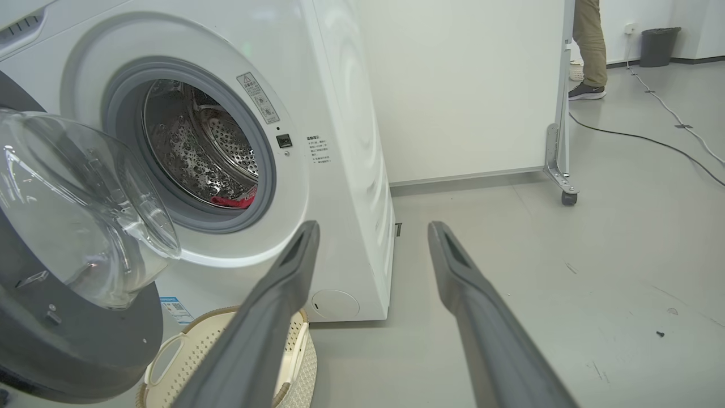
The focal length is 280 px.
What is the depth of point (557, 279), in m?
0.67
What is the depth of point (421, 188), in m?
1.18
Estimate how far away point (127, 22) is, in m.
0.38
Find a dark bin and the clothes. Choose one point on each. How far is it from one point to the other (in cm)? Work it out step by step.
Dark bin: pixel (657, 45), depth ~ 194.8 cm
Clothes: pixel (234, 200), depth ~ 63.2 cm
Difference across the image ~ 281.0 cm
Depth difference = 194.8 - 63.2 = 131.6 cm
Total distance = sqrt(difference across the image**2 + depth difference**2) = sqrt(281.0**2 + 131.6**2) = 310.3 cm
